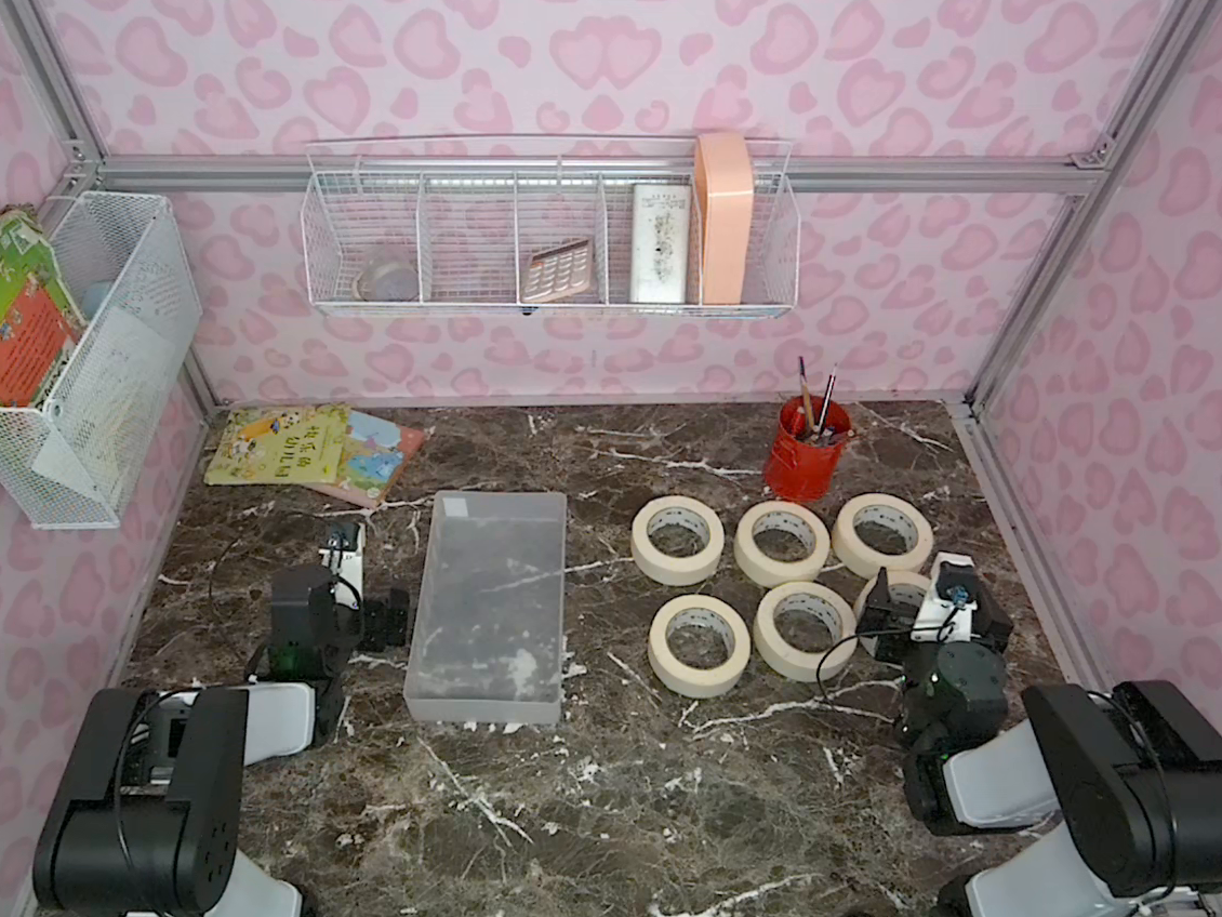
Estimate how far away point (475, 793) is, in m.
0.866
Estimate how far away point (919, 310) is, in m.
1.159
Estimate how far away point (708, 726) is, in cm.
91.3
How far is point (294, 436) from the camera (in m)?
1.186
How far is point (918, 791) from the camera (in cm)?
71.2
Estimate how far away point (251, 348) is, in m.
1.199
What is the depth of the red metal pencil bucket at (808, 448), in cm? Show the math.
Edge pixels: (794, 502), (822, 395)
Actual span ≈ 15.3 cm
Span in the image = sqrt((822 - 794)^2 + (502 - 395)^2) = 111 px
Focal length ≈ 810 px
Depth = focal length * actual span / span in the image = 810 * 15.3 / 111 = 111.6 cm
